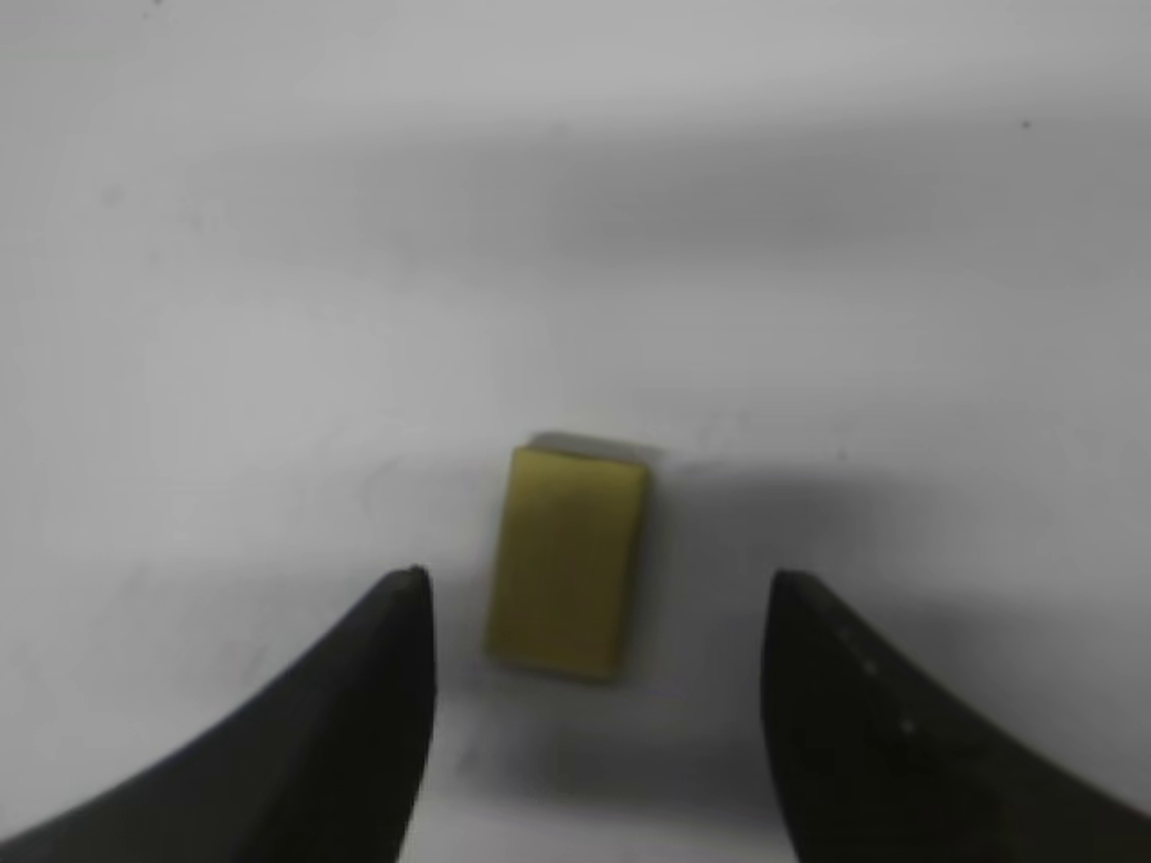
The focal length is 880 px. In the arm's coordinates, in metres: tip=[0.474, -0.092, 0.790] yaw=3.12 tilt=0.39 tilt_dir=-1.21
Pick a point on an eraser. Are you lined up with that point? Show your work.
Eraser: at (567, 561)
Where the gripper would land: (603, 610)
Gap right in the image: about -0.006 m
Gap up in the image: about 0.007 m
Image right, in the arm's axes = (cos(yaw), sin(yaw)) = (cos(3.12), sin(3.12)) = (-1.000, 0.022)
Image up, in the arm's axes = (-sin(yaw), cos(yaw)) = (-0.022, -1.000)
Move = gap right * image right + gap up * image up = -0.006 * (-1.000, 0.022) + 0.007 * (-0.022, -1.000) = (0.006, -0.007) m
Target = tip + move = (0.474, -0.092) + (0.006, -0.007) = (0.480, -0.099) m
Length of the move = sqrt(0.006^2 + (-0.007)^2) = 0.009 m
Lined up (within 0.02 m)? 0.009 < 0.02, so yes
